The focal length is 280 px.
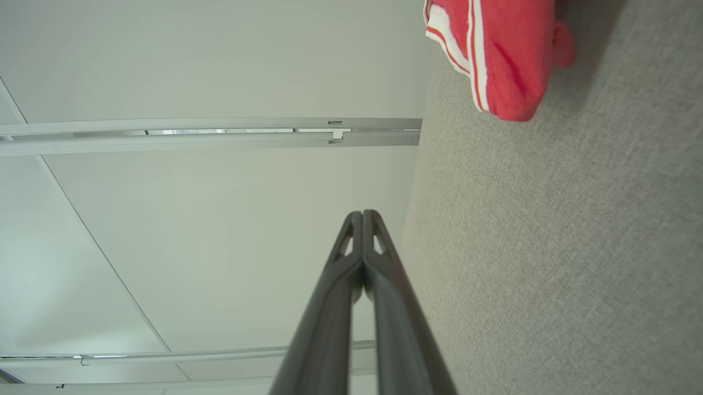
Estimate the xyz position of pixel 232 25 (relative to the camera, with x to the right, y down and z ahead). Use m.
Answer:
(-0.233, -0.338, 0.539)

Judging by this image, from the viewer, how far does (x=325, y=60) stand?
591 millimetres

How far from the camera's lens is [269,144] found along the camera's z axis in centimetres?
67.8

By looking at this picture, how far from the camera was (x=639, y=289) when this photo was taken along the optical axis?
115 millimetres

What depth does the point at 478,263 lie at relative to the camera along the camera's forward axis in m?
0.235

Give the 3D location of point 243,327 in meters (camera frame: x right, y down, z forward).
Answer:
(-0.419, 0.504, 1.081)

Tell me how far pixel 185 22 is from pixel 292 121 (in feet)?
0.905

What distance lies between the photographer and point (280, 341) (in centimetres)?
115.6

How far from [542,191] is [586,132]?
0.042 meters

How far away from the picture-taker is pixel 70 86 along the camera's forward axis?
572mm

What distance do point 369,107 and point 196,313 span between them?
954 mm

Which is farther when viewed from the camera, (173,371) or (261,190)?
(173,371)

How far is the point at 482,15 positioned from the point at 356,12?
19.47 inches

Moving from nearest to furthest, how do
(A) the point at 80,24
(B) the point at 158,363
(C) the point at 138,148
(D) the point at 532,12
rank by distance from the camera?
1. (D) the point at 532,12
2. (A) the point at 80,24
3. (C) the point at 138,148
4. (B) the point at 158,363

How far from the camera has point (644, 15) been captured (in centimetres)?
10.6

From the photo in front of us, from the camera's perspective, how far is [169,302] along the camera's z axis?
3.199 feet

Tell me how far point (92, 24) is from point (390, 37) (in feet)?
1.922

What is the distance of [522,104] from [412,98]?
22.04 inches

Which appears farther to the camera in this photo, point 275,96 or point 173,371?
point 173,371

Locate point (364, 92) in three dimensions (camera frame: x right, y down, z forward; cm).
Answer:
(3.0, -23.9, 63.6)

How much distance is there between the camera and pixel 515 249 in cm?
19.0

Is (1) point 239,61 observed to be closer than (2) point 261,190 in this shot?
Yes

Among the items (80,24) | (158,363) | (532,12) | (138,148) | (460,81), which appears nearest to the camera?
(532,12)
